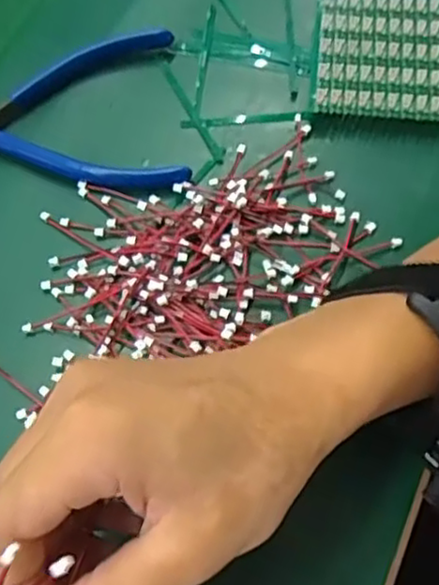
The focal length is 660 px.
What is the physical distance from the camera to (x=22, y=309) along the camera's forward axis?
0.324 meters

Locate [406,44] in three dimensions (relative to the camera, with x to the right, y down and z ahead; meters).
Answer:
(0.103, -0.137, 0.376)

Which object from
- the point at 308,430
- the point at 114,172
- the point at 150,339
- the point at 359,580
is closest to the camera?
the point at 308,430

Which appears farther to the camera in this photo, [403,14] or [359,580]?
[403,14]

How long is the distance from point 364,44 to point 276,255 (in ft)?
0.461

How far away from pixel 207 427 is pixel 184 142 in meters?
0.216

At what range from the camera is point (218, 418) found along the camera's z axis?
0.630 feet

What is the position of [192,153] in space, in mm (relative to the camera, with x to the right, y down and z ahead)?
(-15, -75, 364)

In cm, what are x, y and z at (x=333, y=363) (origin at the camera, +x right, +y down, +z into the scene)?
(3.7, 2.3, 21.6)

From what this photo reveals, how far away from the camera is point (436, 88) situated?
361 mm

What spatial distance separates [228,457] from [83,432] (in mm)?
42

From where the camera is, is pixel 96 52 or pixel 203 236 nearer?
pixel 203 236

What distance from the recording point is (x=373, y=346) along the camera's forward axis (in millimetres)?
220

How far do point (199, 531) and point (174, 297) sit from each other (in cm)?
14.0

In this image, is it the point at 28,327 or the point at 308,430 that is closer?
the point at 308,430

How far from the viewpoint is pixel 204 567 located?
190 mm

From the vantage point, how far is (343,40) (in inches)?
14.90

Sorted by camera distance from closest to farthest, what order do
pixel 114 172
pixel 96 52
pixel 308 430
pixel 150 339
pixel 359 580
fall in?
pixel 308 430, pixel 359 580, pixel 150 339, pixel 114 172, pixel 96 52

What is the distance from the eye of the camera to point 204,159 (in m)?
0.360

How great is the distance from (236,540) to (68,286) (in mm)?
169

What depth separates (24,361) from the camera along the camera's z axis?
12.06 inches

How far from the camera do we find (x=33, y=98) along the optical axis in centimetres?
37.4

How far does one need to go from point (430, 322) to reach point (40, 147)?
8.92 inches
